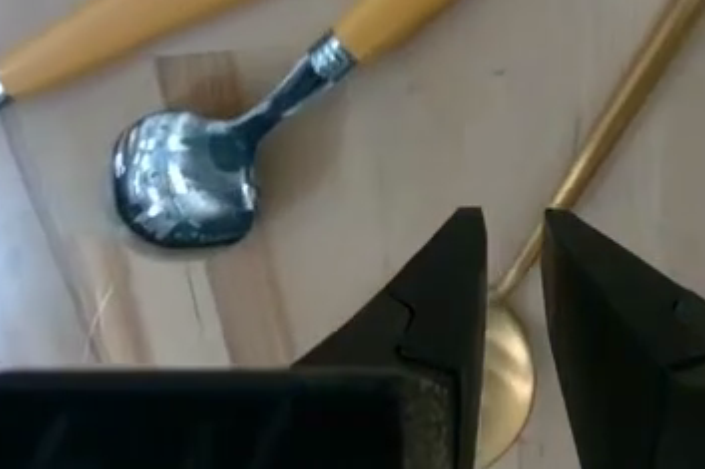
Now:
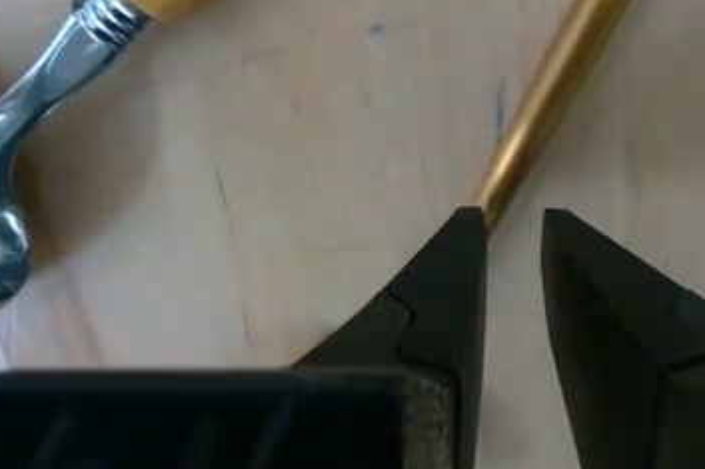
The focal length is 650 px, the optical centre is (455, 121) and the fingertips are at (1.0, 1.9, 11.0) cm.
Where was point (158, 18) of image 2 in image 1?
[361, 60]
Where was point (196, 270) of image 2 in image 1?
[357, 233]
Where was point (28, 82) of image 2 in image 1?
[271, 98]
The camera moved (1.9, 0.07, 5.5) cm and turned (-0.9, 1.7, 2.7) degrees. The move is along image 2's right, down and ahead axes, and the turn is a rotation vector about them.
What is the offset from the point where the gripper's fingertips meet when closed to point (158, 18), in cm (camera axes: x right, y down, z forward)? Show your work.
Same point in image 1: (361, 60)
Lens distortion: small
Corrected for the turn = (361, 60) rotated by (0.9, -1.7, -2.7) degrees = (338, 54)
Shift in x = 338 - 158 = 180 px
Pixels from centre = 338 - 455 = -117 px
Depth = (focal length × move right - pixels from centre × move ahead) / shift = (650 × 1.9 - (-117) × 5.5) / 180 = (1235 - (-643.5)) / 180 = 1878.5 / 180 = 10.4 cm
Right of the camera = (x - centre x) × depth / focal length = (158 - 455) × 10.4 / 650 = -4.8 cm
Down from the camera = (y - centre y) × depth / focal length = (18 - 121) × 10.4 / 650 = -1.6 cm
From the fingertips = (right, down, depth) - fingertips = (-4.8, -1.6, 10.4) - (1.0, 1.9, 11.0) = (-5.8, -3.5, -0.6) cm
Would the fingertips close on that exact spot? no
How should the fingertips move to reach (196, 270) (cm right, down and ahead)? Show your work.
Same point in image 1: (357, 233)
Lens distortion: small
Corrected for the turn = (357, 233) rotated by (0.9, -1.7, -2.7) degrees = (343, 228)
Shift in x = 343 - 196 = 147 px
Pixels from centre = 343 - 455 = -112 px
Depth = (focal length × move right - pixels from centre × move ahead) / shift = (650 × 1.9 - (-112) × 5.5) / 147 = (1235 - (-616)) / 147 = 1851 / 147 = 12.6 cm
Right of the camera = (x - centre x) × depth / focal length = (196 - 455) × 12.6 / 650 = -5.0 cm
Down from the camera = (y - centre y) × depth / focal length = (270 - 121) × 12.6 / 650 = 2.9 cm
From the fingertips = (right, down, depth) - fingertips = (-5.0, 2.9, 12.6) - (1.0, 1.9, 11.0) = (-6.0, 1.0, 1.6) cm
Would the fingertips close on that exact spot? no
